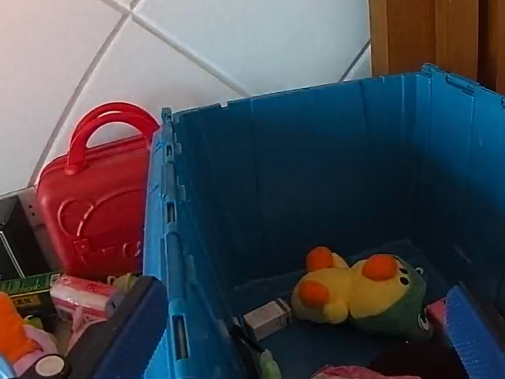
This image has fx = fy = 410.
1. Which side should I shove the yellow-green plush toy from, right or left, so it slides out of the frame across the more distant side edge?
right
2. Cropping away the half of the image with the yellow-green plush toy, which half would be kept, left or right?
left
3. Should someone behind the camera, looking the same way, grab the blue plastic crate located at (431, 168) with their right or left hand to avoid reaching across their body?
right
